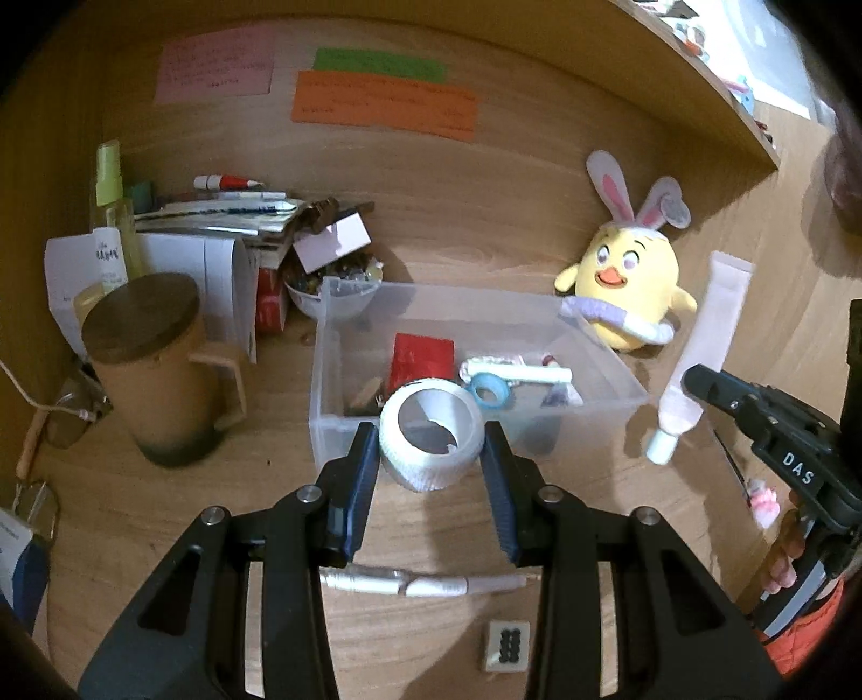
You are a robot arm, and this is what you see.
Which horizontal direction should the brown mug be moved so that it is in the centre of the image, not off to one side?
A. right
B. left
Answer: A
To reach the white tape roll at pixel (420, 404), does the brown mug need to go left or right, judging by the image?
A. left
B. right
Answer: B
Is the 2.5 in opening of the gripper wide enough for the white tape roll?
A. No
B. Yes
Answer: B
